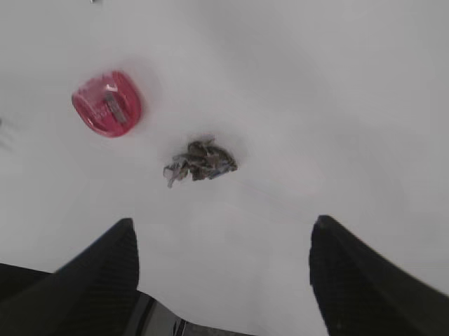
> Distance the end effector must still advance to draw even with the pink pencil sharpener at [106, 103]? Measure in millimetres.
about 115 mm
> Does the end effector have to travel left to line up with the pink pencil sharpener at [106, 103]? Answer yes or no.
yes
